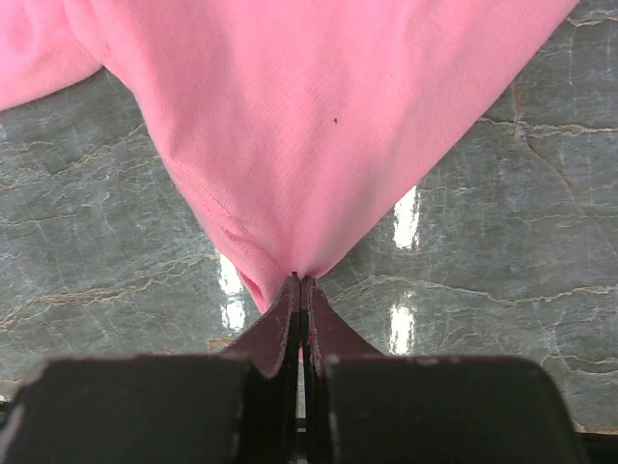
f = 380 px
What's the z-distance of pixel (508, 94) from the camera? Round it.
About 15 cm
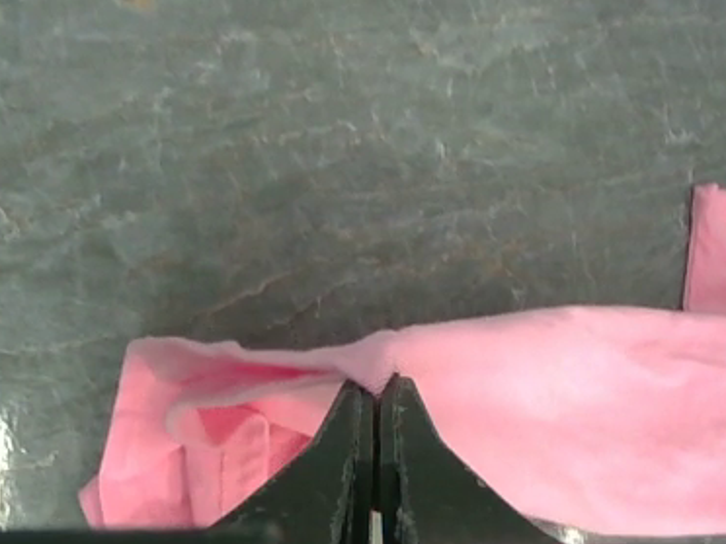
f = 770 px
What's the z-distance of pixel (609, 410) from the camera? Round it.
About 38 cm
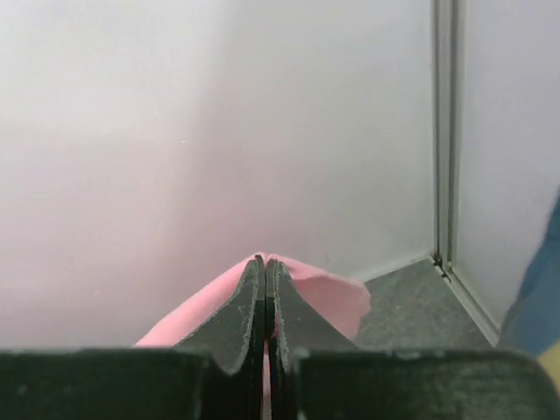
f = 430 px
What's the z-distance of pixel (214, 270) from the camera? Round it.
About 70 cm
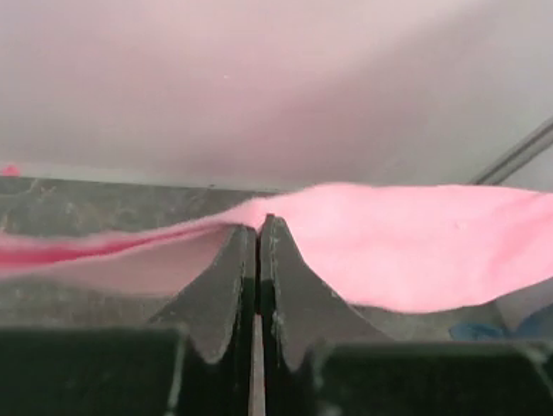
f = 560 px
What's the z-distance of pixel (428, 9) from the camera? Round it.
About 61 cm
